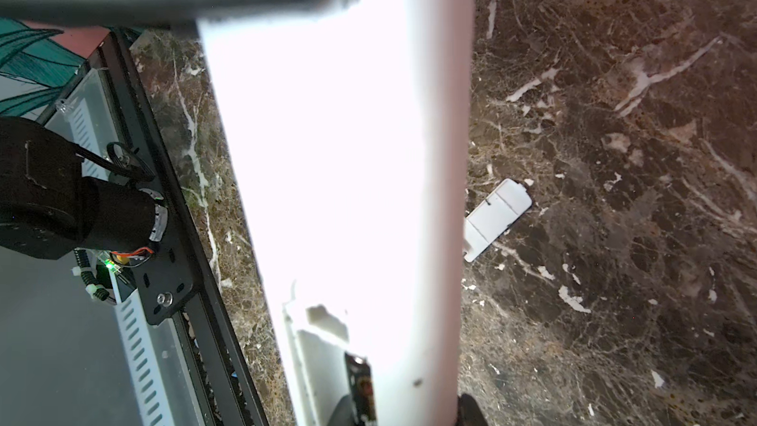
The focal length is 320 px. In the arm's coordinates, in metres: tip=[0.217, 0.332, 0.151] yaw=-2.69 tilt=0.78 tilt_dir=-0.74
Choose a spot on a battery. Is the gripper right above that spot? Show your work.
Battery: pixel (365, 393)
Going straight down, the gripper lands at: (400, 413)
Gap right in the picture ~ 0.000 m
Gap up in the picture ~ 0.010 m
Picture right, in the arm's axes = (cos(yaw), sin(yaw)) = (cos(-2.69), sin(-2.69)) = (-0.900, -0.436)
Picture up, in the arm's axes = (-sin(yaw), cos(yaw)) = (0.436, -0.900)
Move = gap right * picture right + gap up * picture up = 0.000 * (-0.900, -0.436) + 0.010 * (0.436, -0.900) = (0.004, -0.009) m
Goal = tip + move = (0.217, 0.332) + (0.004, -0.009) = (0.221, 0.323) m
Length of the move = sqrt(0.004**2 + (-0.009)**2) = 0.010 m
Lined up (within 0.02 m)? 0.010 < 0.02, so yes
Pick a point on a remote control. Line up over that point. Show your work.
Remote control: pixel (336, 156)
Going straight down, the gripper lands at: (400, 413)
Gap right in the picture ~ 0.011 m, after correcting for the viewing angle (in raw pixels, the point is left of the landing spot)
Gap up in the picture ~ 0.049 m
Picture right, in the arm's axes = (cos(yaw), sin(yaw)) = (cos(-2.69), sin(-2.69)) = (-0.900, -0.436)
Picture up, in the arm's axes = (-sin(yaw), cos(yaw)) = (0.436, -0.900)
Move = gap right * picture right + gap up * picture up = 0.011 * (-0.900, -0.436) + 0.049 * (0.436, -0.900) = (0.011, -0.049) m
Goal = tip + move = (0.217, 0.332) + (0.011, -0.049) = (0.228, 0.283) m
Length of the move = sqrt(0.011**2 + (-0.049)**2) = 0.050 m
Lined up already (within 0.02 m)? 0.050 >= 0.02, so no
